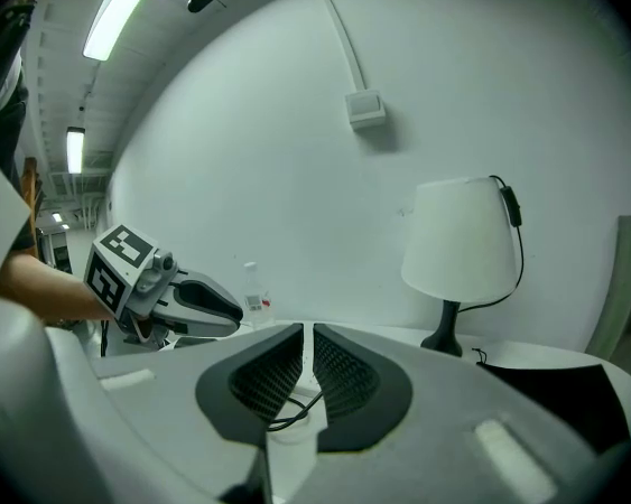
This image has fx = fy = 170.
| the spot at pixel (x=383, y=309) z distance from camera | 44.2 cm |
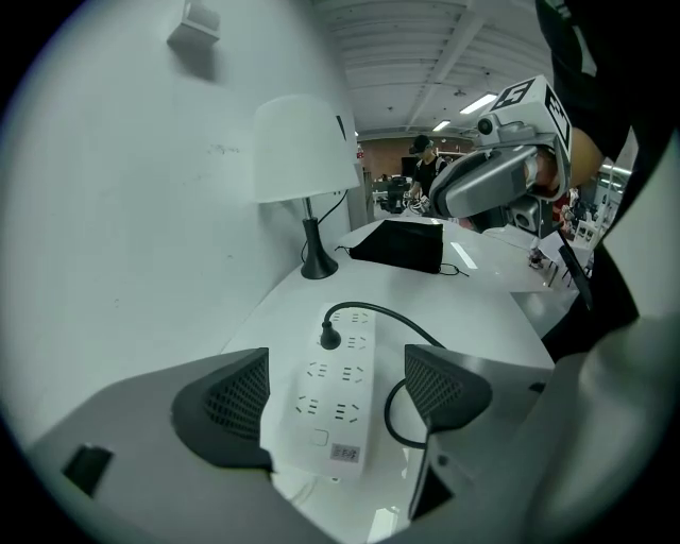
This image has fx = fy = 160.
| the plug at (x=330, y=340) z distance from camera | 19.6 cm |
